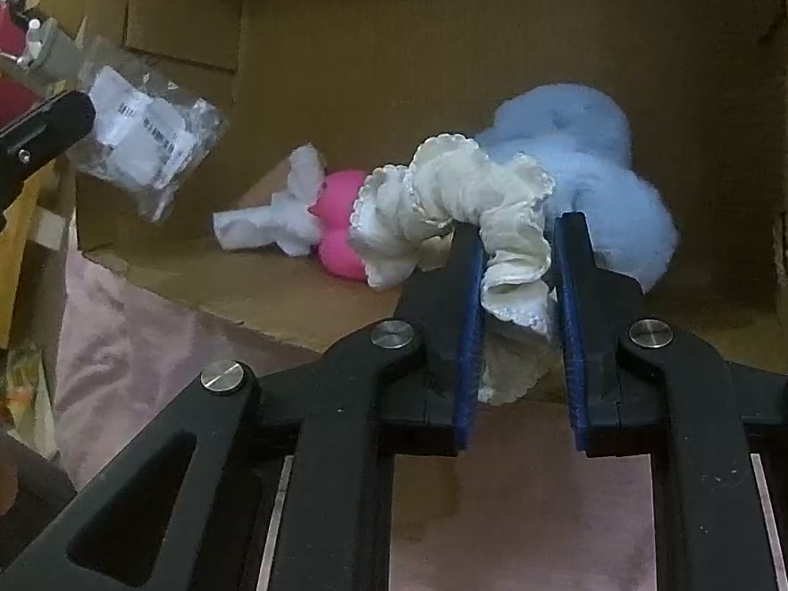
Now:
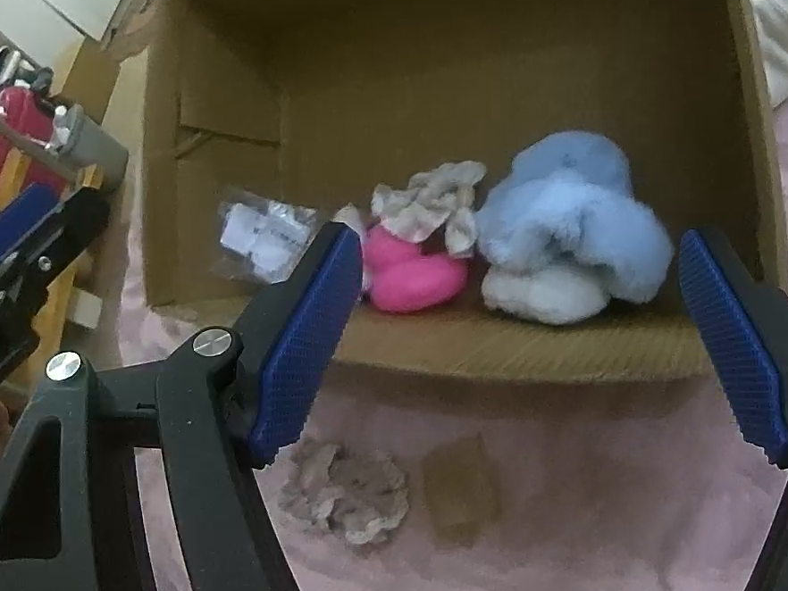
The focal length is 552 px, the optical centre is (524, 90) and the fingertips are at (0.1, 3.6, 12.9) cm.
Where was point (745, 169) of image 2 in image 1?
[773, 148]
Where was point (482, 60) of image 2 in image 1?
out of view
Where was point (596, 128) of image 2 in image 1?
[594, 83]
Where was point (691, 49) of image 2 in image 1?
[713, 2]
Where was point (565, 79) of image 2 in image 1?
[564, 24]
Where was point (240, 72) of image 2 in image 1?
out of view
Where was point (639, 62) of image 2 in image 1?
[651, 10]
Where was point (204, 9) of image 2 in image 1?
out of view
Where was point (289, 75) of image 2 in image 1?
out of view
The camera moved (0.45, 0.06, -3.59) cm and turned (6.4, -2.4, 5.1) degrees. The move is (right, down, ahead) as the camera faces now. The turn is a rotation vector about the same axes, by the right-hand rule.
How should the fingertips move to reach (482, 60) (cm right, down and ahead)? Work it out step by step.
Same point in image 1: out of view, so can't triangulate
Depth ≈ 28.3 cm
Right of the camera = (x − centre x) × depth / focal length = (482 − 524) × 28.3 / 552 = -2.2 cm
Down from the camera = (y − centre y) × depth / focal length = (60 − 90) × 28.3 / 552 = -1.5 cm
From the fingertips = (right, down, depth) − fingertips = (-2.2, -1.5, 28.3) − (0.1, 3.6, 12.9) = (-2.3, -5.1, 15.4) cm
Between the fingers? no
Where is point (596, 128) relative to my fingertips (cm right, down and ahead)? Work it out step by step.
Same point in image 1: (594, 83)
Lens distortion: small
With the camera's turn undone = (594, 83) rotated by (-6.4, 2.4, -5.1) degrees = (620, 138)
Disparity in x = 620 − 596 = 24 px
Pixels from centre = 620 − 524 = 96 px
Depth = (focal length × move right − pixels from centre × move ahead) / disparity = (552 × 0.45 − 96 × (-3.59)) / 24 = (248.4 − (-344.64)) / 24 = 593.04 / 24 = 24.7 cm
Right of the camera = (x − centre x) × depth / focal length = (596 − 524) × 24.7 / 552 = 3.2 cm
Down from the camera = (y − centre y) × depth / focal length = (128 − 90) × 24.7 / 552 = 1.7 cm
From the fingertips = (right, down, depth) − fingertips = (3.2, 1.7, 24.7) − (0.1, 3.6, 12.9) = (3.1, -1.9, 11.8) cm
Between the fingers? no
